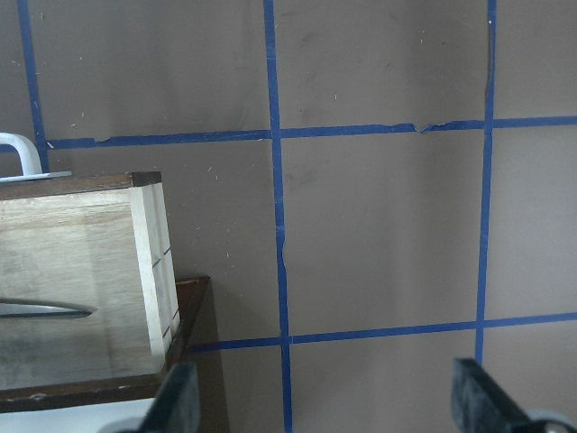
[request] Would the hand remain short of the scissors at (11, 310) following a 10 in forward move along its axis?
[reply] No.
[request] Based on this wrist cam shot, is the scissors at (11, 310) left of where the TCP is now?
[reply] Yes.
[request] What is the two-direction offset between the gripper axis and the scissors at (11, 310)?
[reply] Left by 9.0 in, then down by 1.2 in.
